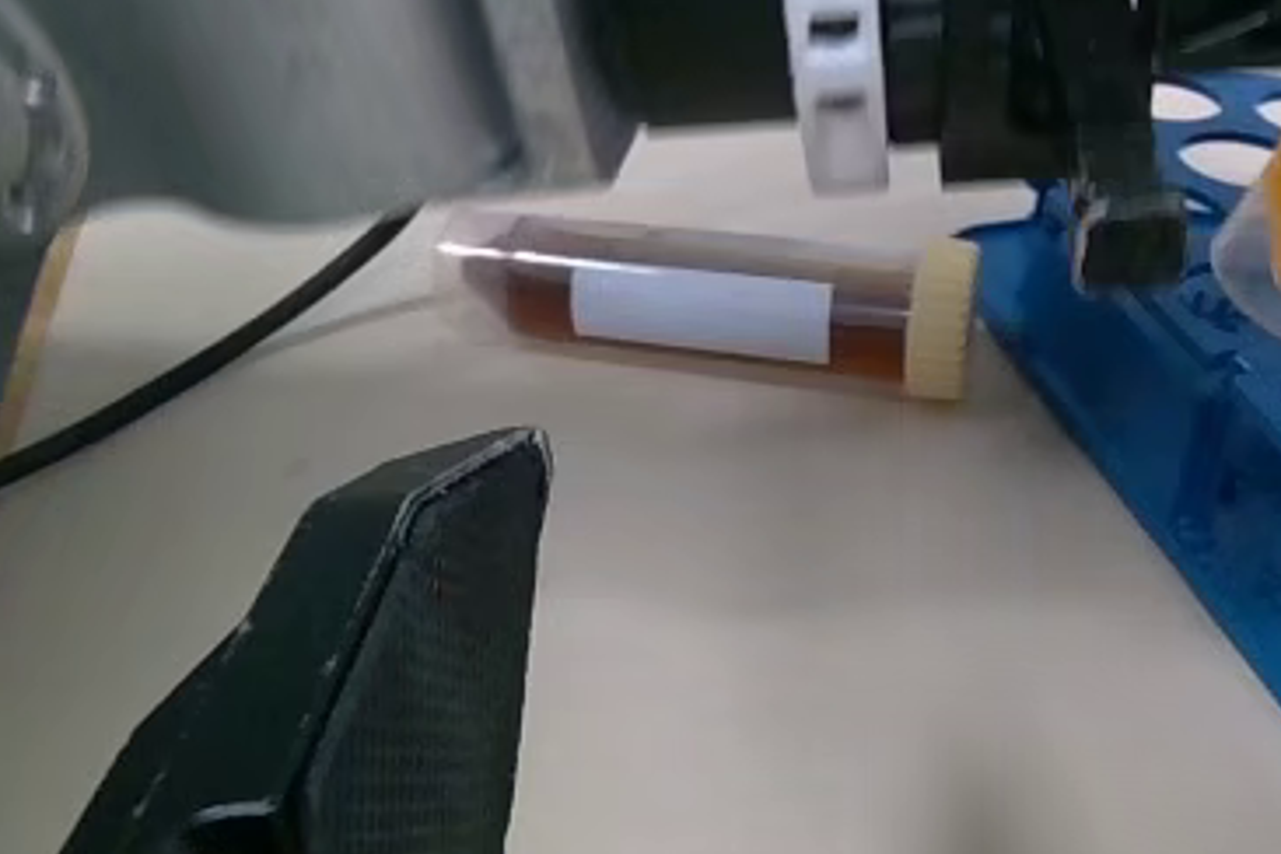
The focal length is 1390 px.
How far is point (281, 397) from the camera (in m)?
0.27
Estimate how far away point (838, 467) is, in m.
0.26
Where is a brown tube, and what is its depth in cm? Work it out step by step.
Location: (694, 295)
Opposite edges: (482, 291), (967, 322)
Span in the image = √((967 - 482)² + (322 - 291)²) = 486 px
Real span ≈ 10.0 cm
Distance = focal length · real span / span in the image = 1390 · 10.0 / 486 = 28.6 cm
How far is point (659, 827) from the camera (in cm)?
19.8
